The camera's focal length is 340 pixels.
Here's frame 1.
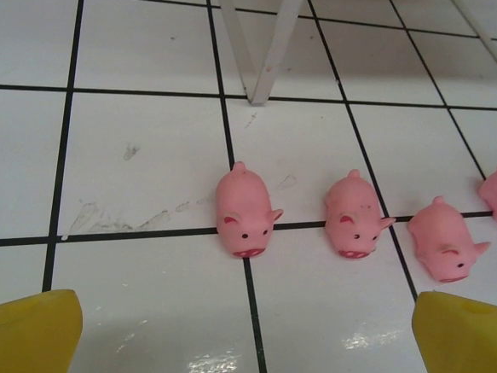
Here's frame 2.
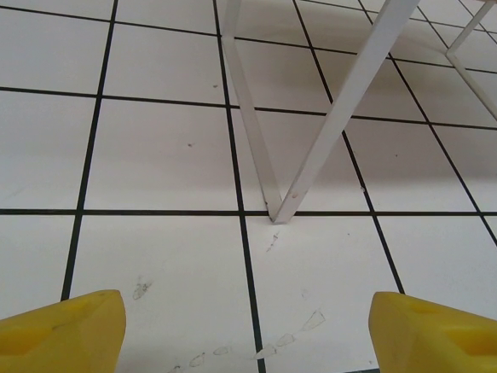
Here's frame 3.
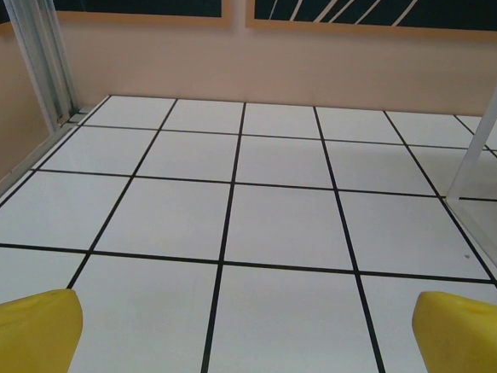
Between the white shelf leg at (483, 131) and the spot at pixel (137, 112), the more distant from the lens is the spot at pixel (137, 112).
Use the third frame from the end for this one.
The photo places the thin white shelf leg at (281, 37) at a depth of 193 mm.
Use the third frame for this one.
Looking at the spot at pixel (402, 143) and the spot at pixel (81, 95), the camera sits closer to the spot at pixel (402, 143).
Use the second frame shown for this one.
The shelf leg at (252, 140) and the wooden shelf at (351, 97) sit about 127 mm from each other.
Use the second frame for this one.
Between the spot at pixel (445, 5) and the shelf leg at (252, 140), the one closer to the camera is the shelf leg at (252, 140).
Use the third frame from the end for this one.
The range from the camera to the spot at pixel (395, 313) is 193 mm.
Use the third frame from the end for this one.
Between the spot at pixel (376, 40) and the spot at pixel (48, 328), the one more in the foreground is the spot at pixel (48, 328).
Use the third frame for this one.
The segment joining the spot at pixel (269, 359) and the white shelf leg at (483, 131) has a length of 243 mm.
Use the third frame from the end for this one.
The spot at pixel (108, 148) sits 199 mm from the camera.
